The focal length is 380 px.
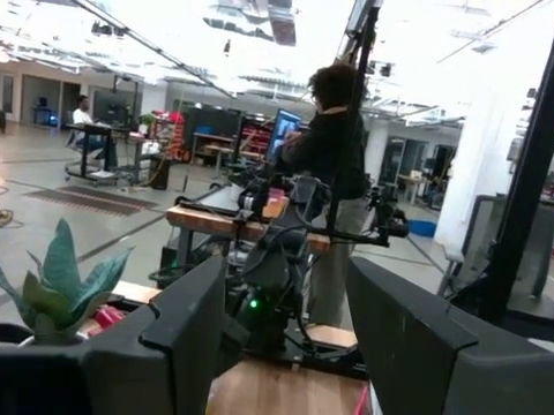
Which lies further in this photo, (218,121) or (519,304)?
(218,121)

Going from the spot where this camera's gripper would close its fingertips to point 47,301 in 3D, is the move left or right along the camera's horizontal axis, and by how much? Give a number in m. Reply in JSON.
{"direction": "left", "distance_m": 0.284}

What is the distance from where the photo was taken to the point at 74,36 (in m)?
5.102

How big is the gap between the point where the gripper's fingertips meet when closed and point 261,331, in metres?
0.632

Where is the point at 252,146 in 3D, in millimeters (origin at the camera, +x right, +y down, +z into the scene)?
(-246, -586, 3629)

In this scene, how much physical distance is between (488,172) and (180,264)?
3891 mm

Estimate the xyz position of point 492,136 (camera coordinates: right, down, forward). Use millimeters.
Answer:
(2410, -796, 4297)

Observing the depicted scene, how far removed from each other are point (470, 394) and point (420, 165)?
5.611 metres

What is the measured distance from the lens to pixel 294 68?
5102mm

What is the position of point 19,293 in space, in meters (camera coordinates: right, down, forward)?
(-0.325, 0.108, 0.451)

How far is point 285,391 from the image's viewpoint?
620 millimetres

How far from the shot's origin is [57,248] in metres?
0.532

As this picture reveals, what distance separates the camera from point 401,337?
75 mm

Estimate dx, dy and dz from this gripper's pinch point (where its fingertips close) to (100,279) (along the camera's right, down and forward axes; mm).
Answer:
(-253, 82, 402)

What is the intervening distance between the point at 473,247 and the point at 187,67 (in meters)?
4.343

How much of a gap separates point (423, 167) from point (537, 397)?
5.627m

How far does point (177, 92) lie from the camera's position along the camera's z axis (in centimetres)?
533.1

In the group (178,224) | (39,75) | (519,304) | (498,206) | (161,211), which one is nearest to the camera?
(178,224)

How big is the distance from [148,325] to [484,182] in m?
4.963

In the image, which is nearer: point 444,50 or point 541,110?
point 541,110

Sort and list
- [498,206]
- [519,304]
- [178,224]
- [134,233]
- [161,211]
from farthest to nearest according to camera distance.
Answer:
1. [161,211]
2. [134,233]
3. [498,206]
4. [519,304]
5. [178,224]

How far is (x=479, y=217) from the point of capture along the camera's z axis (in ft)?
7.637

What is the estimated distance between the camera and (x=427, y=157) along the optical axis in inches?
206.23

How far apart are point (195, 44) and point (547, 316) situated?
4901 mm

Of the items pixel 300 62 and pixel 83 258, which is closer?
pixel 83 258

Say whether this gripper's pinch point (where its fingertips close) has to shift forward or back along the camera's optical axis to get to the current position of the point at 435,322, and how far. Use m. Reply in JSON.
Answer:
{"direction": "back", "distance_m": 0.042}

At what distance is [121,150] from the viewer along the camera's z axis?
18.416ft
